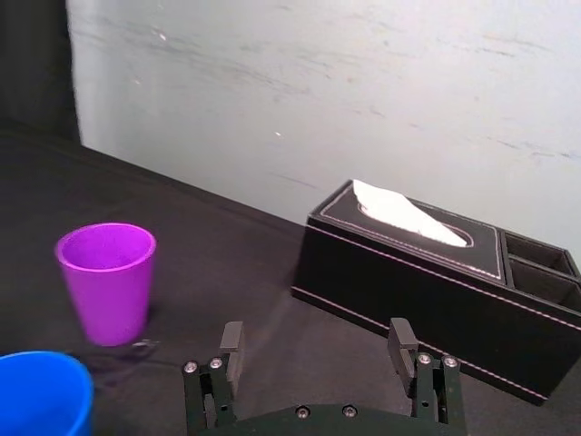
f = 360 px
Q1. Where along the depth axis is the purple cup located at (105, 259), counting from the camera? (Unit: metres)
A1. Roughly 0.293 metres.

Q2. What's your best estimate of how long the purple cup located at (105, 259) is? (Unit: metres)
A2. Best guess, 0.095 metres.

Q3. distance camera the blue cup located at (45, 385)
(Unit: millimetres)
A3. Its depth is about 181 millimetres.

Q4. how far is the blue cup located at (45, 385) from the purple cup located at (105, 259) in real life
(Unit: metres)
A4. It's about 0.128 metres.

